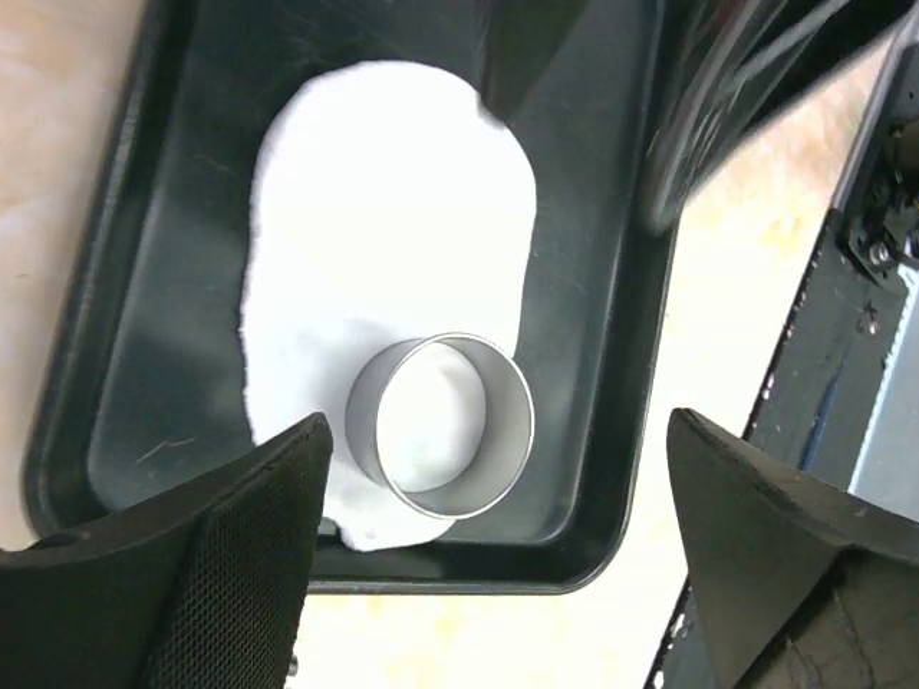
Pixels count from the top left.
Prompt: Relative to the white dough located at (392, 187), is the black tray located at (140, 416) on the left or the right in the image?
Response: left

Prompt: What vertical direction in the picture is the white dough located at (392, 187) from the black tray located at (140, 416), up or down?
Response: up

